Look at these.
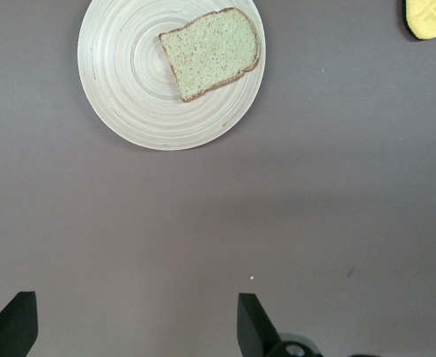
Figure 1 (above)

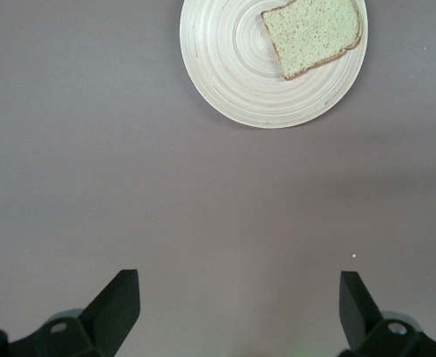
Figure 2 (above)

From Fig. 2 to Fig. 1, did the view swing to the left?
no
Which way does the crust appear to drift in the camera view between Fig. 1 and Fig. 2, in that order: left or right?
right
